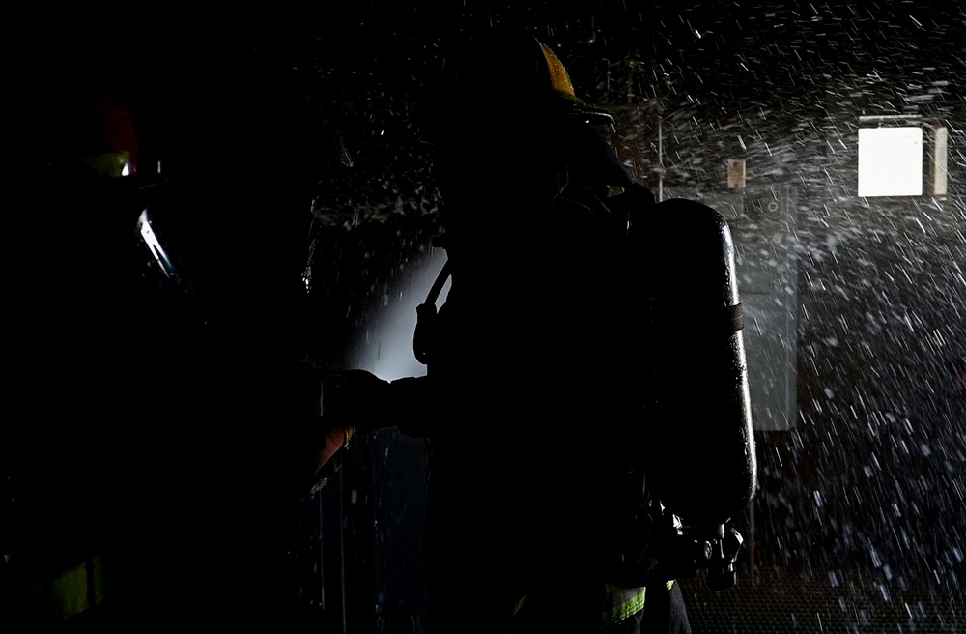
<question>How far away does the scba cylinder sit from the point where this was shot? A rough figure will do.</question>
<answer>It's about 1.4 meters away.</answer>
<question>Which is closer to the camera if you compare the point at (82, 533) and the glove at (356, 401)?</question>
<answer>Closer: the point at (82, 533)</answer>
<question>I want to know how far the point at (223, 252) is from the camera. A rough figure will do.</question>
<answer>It's 1.6 meters away.</answer>
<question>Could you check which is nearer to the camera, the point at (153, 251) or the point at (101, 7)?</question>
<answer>That's the point at (153, 251).</answer>
